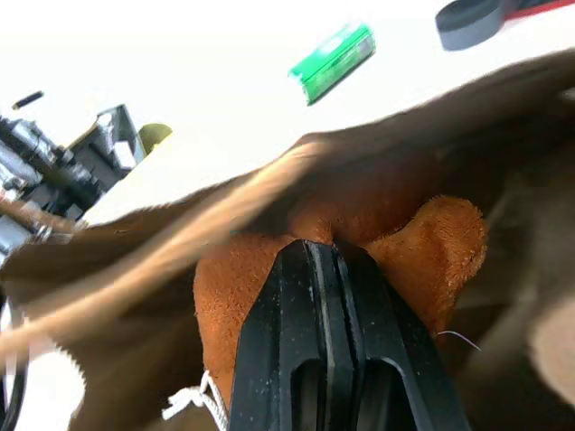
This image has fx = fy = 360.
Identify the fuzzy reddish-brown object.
It looks like a plush toy.
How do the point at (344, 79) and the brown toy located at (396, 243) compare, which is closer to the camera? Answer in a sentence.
Comparing the point at (344, 79) with the brown toy located at (396, 243), the nearer to the camera is the brown toy located at (396, 243).
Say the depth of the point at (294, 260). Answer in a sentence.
The camera sees the point at (294, 260) at a depth of 8.4 centimetres.
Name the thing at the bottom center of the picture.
It is the black gripper.
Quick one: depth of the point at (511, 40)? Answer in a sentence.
The estimated depth of the point at (511, 40) from the camera is 32.0 centimetres.
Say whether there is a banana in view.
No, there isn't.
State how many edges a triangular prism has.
Nine edges.
